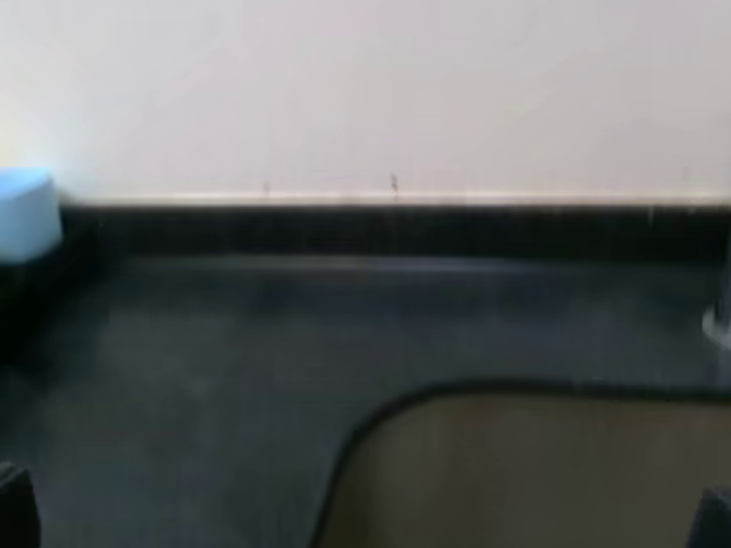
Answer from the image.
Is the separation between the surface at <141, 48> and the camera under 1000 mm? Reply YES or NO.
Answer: YES
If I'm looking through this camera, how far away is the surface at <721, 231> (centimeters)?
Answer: about 45.9 cm
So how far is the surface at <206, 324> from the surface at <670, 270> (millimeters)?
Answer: about 322 mm
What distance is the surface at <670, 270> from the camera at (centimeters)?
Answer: about 46.8 cm
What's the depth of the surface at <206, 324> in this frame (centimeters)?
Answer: about 45.8 cm
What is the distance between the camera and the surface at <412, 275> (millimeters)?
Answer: about 495 mm
